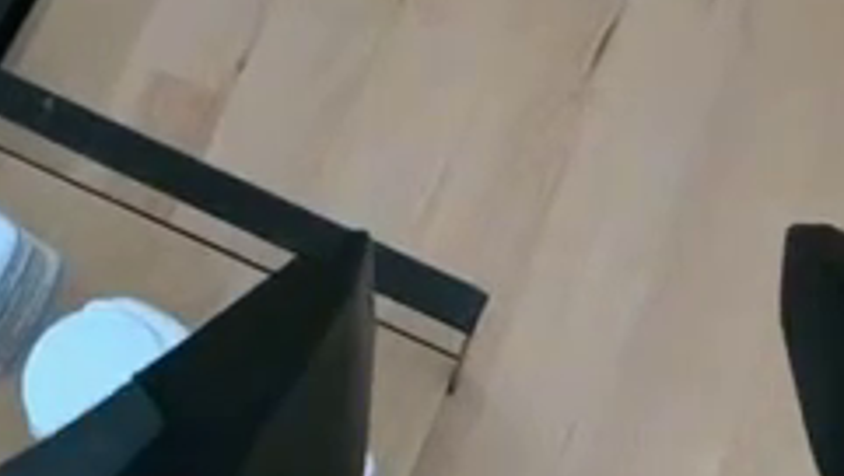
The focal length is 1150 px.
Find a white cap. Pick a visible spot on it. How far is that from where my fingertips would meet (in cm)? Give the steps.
Where the fingertips would meet: at (584, 292), depth ≈ 10.9 cm
White cap: at (113, 334), depth ≈ 31.8 cm
Forward = object depth − fingertip depth = 31.8 − 10.9 = 20.9 cm
Right of the fingertips ≈ -11.1 cm
Down from the fingertips ≈ 4.8 cm
Distance = √(forward² + right² + down²) = √(20.9² + (-11.1)² + 4.8²) = 24.1 cm
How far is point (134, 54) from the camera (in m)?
0.48
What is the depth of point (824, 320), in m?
0.10
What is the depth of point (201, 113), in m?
0.48
